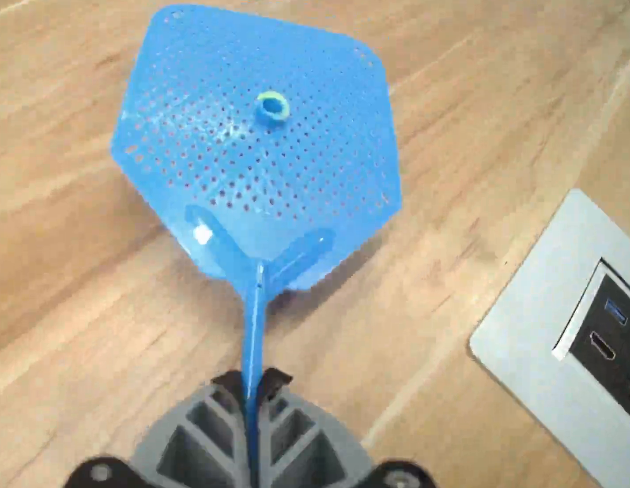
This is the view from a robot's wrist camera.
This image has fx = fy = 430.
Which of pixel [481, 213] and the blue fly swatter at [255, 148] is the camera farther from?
Pixel [481, 213] is the more distant one.

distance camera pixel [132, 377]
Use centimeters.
Estimated at 13cm.

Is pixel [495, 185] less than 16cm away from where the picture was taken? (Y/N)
N

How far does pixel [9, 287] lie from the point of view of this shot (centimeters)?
Pixel [9, 287] sits about 13cm away.

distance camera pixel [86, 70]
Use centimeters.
Depth: 18cm.

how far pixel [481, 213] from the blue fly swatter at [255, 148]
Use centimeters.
Close to 11cm.

